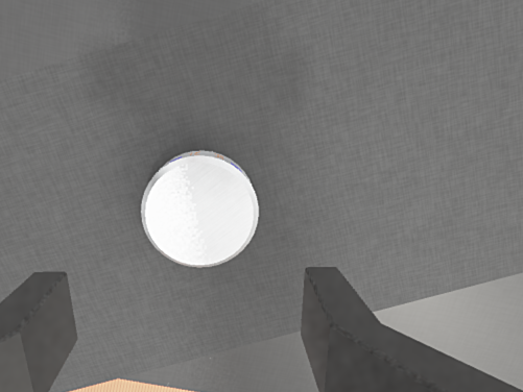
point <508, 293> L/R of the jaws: Right
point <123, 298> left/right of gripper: Left
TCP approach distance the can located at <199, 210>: 144 millimeters
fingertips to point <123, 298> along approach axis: 173 millimeters
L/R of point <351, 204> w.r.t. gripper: Right
